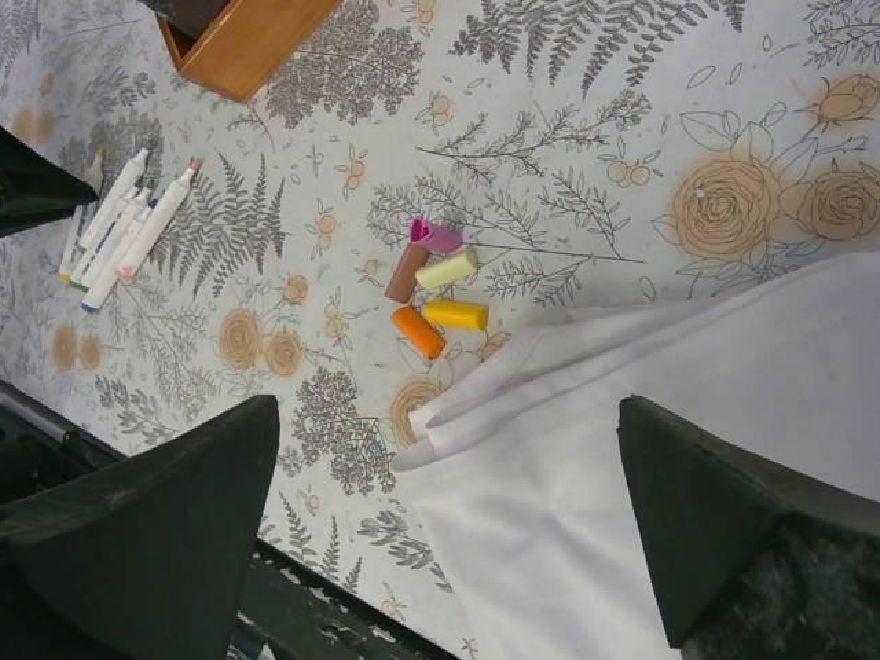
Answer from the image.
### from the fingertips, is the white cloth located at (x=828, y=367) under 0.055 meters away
no

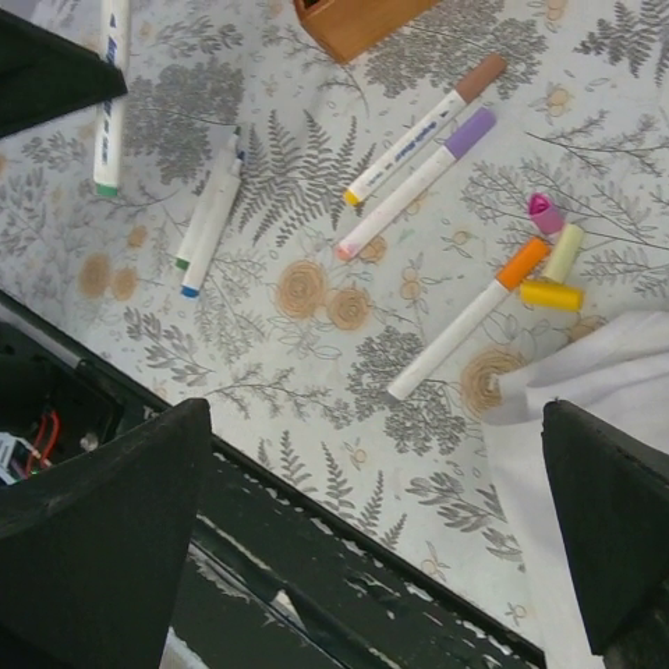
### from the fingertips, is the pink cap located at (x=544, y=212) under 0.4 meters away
yes

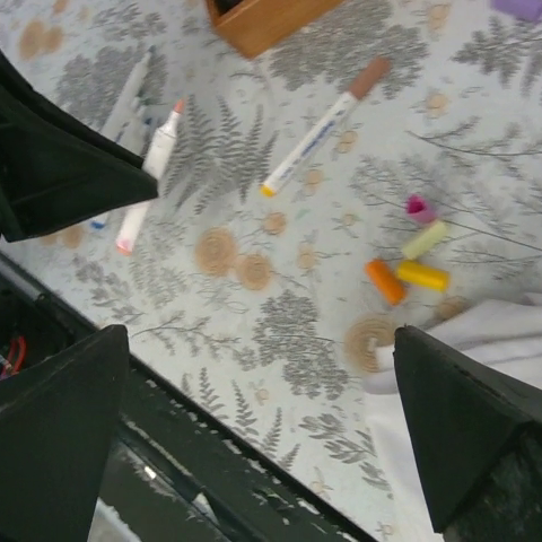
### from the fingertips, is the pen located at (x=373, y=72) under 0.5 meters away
yes

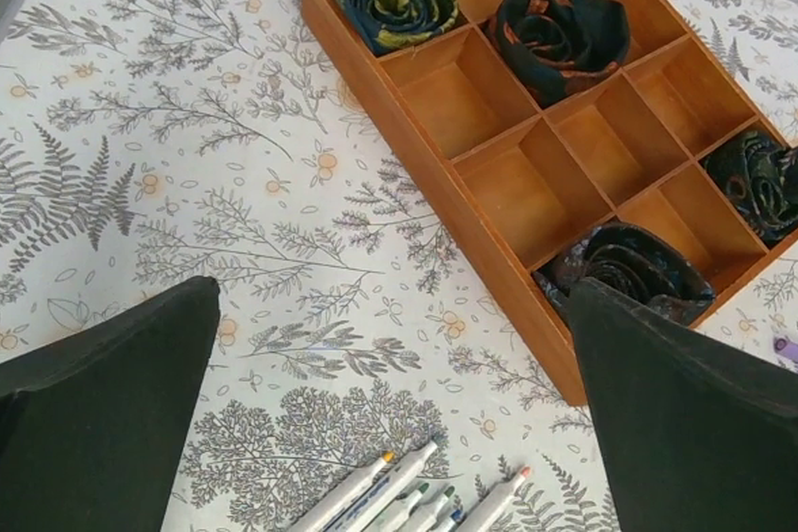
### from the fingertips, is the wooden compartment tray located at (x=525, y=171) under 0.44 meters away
yes

